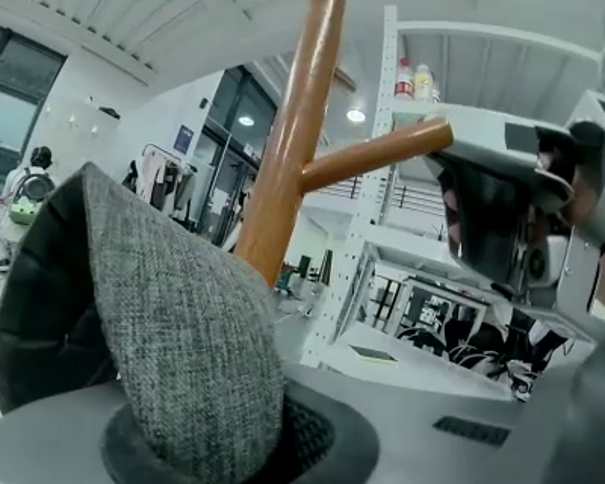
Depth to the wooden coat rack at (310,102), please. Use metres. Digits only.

0.132

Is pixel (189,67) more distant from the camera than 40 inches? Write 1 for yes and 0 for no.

1

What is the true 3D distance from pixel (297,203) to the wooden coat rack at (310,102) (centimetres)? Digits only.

6.4

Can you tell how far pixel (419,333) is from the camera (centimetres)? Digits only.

118.9

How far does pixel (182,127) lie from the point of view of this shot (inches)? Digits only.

125.7

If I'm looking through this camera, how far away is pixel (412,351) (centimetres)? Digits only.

88.8

